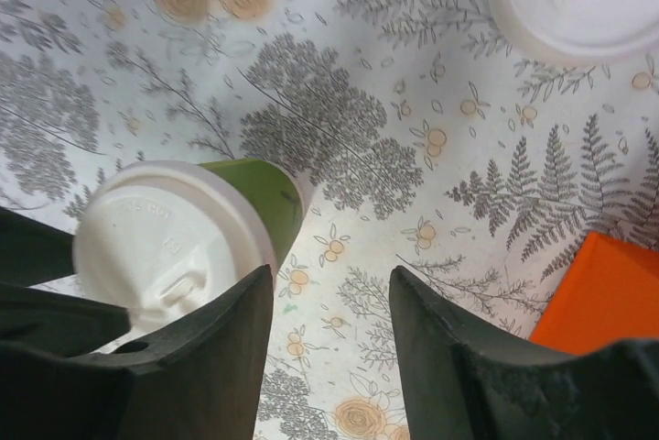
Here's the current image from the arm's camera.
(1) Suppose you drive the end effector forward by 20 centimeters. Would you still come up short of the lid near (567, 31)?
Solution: no
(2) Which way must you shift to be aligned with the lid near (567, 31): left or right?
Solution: Right, no doubt.
